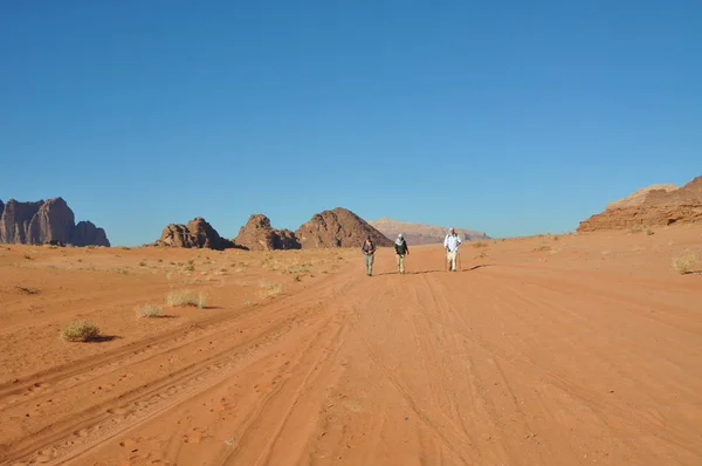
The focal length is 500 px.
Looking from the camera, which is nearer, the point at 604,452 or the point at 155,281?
the point at 604,452

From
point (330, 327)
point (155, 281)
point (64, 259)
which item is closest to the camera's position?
point (330, 327)

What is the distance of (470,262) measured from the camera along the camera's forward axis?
100 feet

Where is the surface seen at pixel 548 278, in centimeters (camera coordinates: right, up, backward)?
(678, -155, -1717)

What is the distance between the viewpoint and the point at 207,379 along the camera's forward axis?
749 centimetres

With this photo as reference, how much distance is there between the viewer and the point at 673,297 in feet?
36.7

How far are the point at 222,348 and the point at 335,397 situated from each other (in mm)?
4063

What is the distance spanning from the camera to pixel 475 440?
4.93 m

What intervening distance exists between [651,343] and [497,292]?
726 cm

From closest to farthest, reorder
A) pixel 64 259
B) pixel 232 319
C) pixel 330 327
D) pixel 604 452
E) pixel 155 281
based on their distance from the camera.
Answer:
pixel 604 452
pixel 330 327
pixel 232 319
pixel 155 281
pixel 64 259

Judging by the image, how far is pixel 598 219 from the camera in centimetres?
5459

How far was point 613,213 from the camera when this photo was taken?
2140 inches

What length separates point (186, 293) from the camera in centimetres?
1548

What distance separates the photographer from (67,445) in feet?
17.0

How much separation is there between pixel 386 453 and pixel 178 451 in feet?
6.72

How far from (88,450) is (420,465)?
3.34 m

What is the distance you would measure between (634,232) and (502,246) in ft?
39.2

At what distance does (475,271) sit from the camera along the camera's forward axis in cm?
2298

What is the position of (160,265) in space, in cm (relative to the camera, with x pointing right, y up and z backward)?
(-1405, -238, -3694)

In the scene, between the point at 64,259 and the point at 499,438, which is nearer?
the point at 499,438

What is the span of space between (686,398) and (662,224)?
46.5 metres

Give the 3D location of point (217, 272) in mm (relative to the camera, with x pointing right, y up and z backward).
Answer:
(-7968, -2331, -29719)
